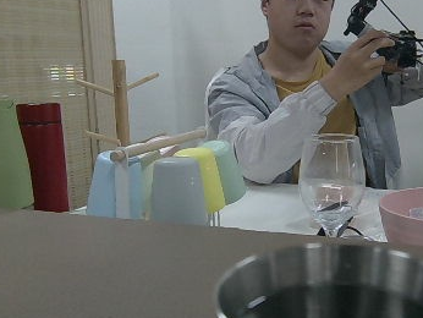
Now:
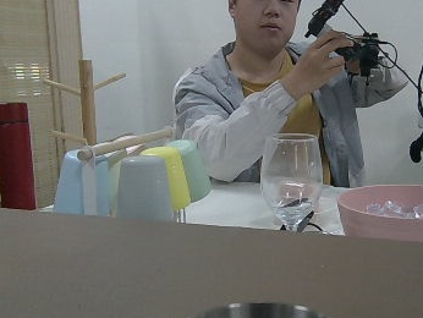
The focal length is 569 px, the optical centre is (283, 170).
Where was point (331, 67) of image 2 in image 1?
[374, 67]
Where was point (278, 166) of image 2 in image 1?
[317, 168]
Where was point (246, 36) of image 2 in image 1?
[279, 35]
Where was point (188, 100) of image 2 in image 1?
[223, 101]
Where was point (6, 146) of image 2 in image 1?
[39, 147]
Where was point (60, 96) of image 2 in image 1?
[94, 96]
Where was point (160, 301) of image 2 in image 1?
[196, 314]
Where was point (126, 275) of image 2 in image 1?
[159, 284]
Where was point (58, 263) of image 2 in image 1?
[89, 270]
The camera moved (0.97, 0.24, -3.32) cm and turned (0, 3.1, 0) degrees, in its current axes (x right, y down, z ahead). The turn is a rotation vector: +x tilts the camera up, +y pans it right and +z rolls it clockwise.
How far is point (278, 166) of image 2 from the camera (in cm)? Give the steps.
In image 1: (317, 168)
Lens distortion: small
With the camera's turn undone = (317, 168) rotated by (0, -3.1, 0) degrees = (286, 168)
Parallax in x = 286 - 278 = 8 px, too small to triangulate
Depth by eye ≈ 67.4 cm
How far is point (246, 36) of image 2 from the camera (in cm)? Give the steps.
In image 1: (279, 35)
Lens distortion: small
With the camera's turn undone = (279, 35) rotated by (0, -3.1, 0) degrees = (248, 35)
Parallax in x = 248 - 246 = 2 px, too small to triangulate
Depth by eye ≈ 135.4 cm
